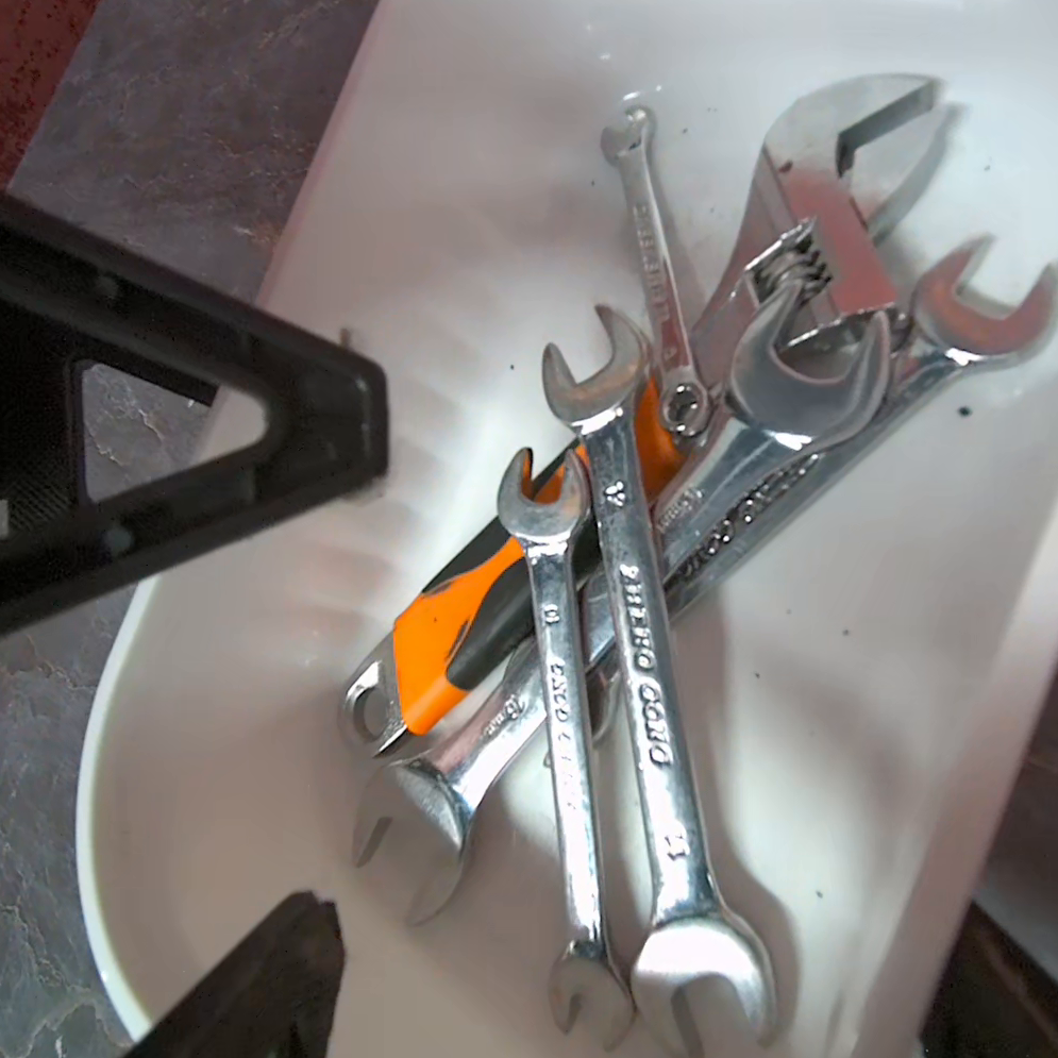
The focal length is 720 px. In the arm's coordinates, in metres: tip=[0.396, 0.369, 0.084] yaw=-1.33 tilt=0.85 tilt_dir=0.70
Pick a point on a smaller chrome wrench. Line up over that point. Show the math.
Smaller chrome wrench: pixel (567, 720)
Going straight down, the gripper lands at: (749, 873)
Offset right in the image ≈ -0.035 m
Offset up in the image ≈ 0.029 m
Image right, in the arm's axes = (cos(yaw), sin(yaw)) = (cos(-1.33), sin(-1.33)) = (0.238, -0.971)
Image up, in the arm's axes = (-sin(yaw), cos(yaw)) = (0.971, 0.238)
Move = offset right · image right + offset up · image up = -0.035 · (0.238, -0.971) + 0.029 · (0.971, 0.238) = (0.020, 0.041) m
New position = tip + move = (0.396, 0.369) + (0.020, 0.041) = (0.416, 0.410) m
Length of the move = √(0.020² + 0.041²) = 0.046 m
Lined up already (within 0.02 m)? 0.046 ≥ 0.02, so no
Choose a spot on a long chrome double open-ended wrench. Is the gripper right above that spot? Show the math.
Long chrome double open-ended wrench: pixel (645, 676)
Going straight down, the gripper lands at: (749, 873)
Offset right in the image ≈ -0.017 m
Offset up in the image ≈ 0.037 m
Image right, in the arm's axes = (cos(yaw), sin(yaw)) = (cos(-1.33), sin(-1.33)) = (0.238, -0.971)
Image up, in the arm's axes = (-sin(yaw), cos(yaw)) = (0.971, 0.238)
Move = offset right · image right + offset up · image up = -0.017 · (0.238, -0.971) + 0.037 · (0.971, 0.238) = (0.032, 0.025) m
New position = tip + move = (0.396, 0.369) + (0.032, 0.025) = (0.428, 0.394) m
Length of the move = √(0.032² + 0.025²) = 0.041 m
Lined up (within 0.02 m)? 0.041 ≥ 0.02, so no
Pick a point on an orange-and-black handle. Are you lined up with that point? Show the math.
Orange-and-black handle: pixel (456, 622)
Going straight down, the gripper lands at: (749, 873)
Offset right in the image ≈ -0.067 m
Offset up in the image ≈ 0.051 m
Image right, in the arm's axes = (cos(yaw), sin(yaw)) = (cos(-1.33), sin(-1.33)) = (0.238, -0.971)
Image up, in the arm's axes = (-sin(yaw), cos(yaw)) = (0.971, 0.238)
Move = offset right · image right + offset up · image up = -0.067 · (0.238, -0.971) + 0.051 · (0.971, 0.238) = (0.034, 0.077) m
New position = tip + move = (0.396, 0.369) + (0.034, 0.077) = (0.430, 0.446) m
Length of the move = √(0.034² + 0.077²) = 0.084 m
Lined up (within 0.02 m)? 0.084 ≥ 0.02, so no
